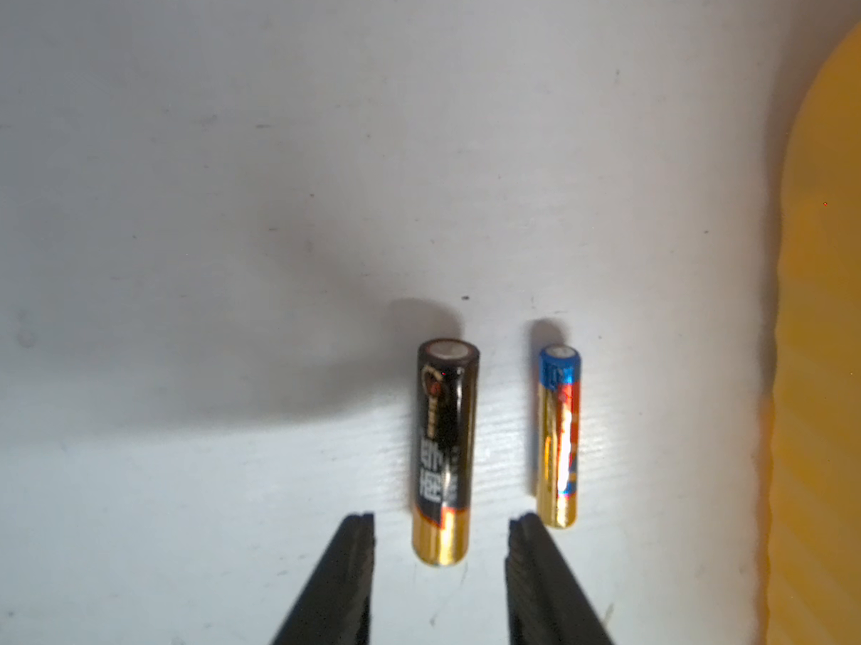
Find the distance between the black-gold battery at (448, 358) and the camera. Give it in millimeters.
103 mm, roughly.

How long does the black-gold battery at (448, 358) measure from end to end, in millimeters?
Around 51 mm, longest side.

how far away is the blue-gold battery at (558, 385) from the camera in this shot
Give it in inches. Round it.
It's about 4 in away.

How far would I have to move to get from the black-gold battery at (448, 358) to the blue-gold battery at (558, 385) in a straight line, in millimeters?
They're about 27 mm apart.

